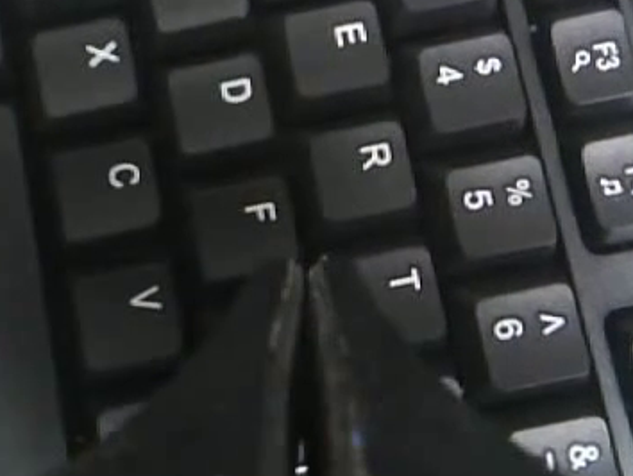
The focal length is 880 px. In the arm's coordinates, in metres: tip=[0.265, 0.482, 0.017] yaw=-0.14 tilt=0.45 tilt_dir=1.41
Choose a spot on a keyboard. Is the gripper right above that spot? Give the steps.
Keyboard: at (165, 11)
Going straight down, the gripper lands at: (302, 360)
Gap right in the picture ≈ -0.021 m
Gap up in the picture ≈ 0.052 m
Picture right, in the arm's axes = (cos(yaw), sin(yaw)) = (cos(-0.14), sin(-0.14)) = (0.990, -0.140)
Picture up, in the arm's axes = (-sin(yaw), cos(yaw)) = (0.140, 0.990)
Move = gap right × picture right + gap up × picture up = -0.021 × (0.990, -0.140) + 0.052 × (0.140, 0.990) = (-0.014, 0.054) m
Goal = tip + move = (0.265, 0.482) + (-0.014, 0.054) = (0.251, 0.536) m
Distance to move = √((-0.014)² + 0.054²) = 0.056 m
Lined up (within 0.02 m)? 0.056 ≥ 0.02, so no
